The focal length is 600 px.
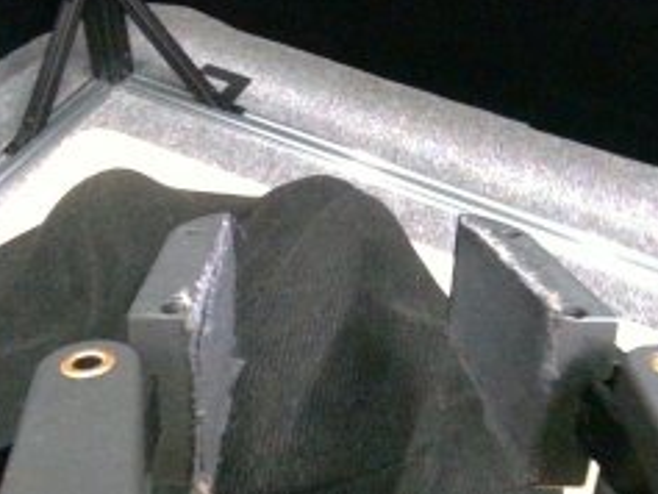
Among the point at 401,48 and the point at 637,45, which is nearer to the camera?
the point at 637,45

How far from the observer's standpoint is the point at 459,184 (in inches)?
52.86

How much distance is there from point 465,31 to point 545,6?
16.8cm

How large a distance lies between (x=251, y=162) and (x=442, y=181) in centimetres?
44.2

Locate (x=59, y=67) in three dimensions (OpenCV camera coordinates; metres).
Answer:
(-0.632, -0.420, 1.359)

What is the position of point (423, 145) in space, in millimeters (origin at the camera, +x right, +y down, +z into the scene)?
(218, -237, 1415)

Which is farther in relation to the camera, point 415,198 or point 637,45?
point 415,198

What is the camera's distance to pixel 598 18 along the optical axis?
3.729ft

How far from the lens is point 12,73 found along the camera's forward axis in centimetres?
154.1

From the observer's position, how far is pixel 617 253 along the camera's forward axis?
125.1cm

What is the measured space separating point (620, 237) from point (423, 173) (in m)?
0.424

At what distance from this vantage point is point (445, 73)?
1.361 m

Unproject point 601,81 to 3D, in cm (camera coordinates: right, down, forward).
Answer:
(54.3, -33.2, 122.6)

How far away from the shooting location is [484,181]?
1350mm

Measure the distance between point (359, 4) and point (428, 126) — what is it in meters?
0.333

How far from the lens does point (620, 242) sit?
50.06 inches

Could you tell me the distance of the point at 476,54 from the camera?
1.291 metres

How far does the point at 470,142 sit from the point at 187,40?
2.618 ft

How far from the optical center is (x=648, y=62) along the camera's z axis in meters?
1.162

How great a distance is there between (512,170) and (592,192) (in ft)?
0.579
